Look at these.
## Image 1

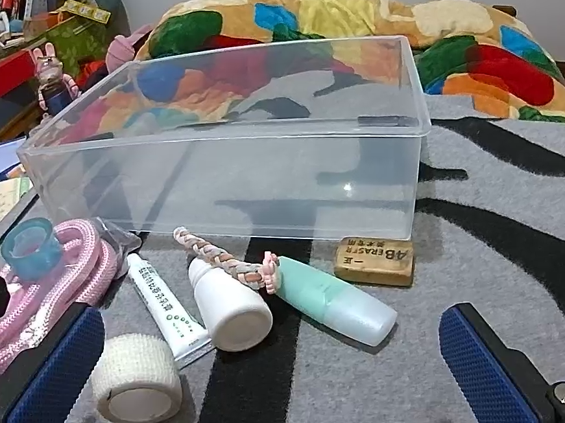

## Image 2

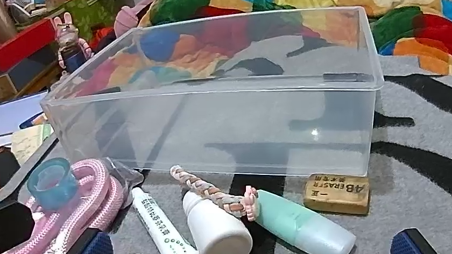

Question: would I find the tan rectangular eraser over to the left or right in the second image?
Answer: right

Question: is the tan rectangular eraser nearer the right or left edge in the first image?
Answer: right

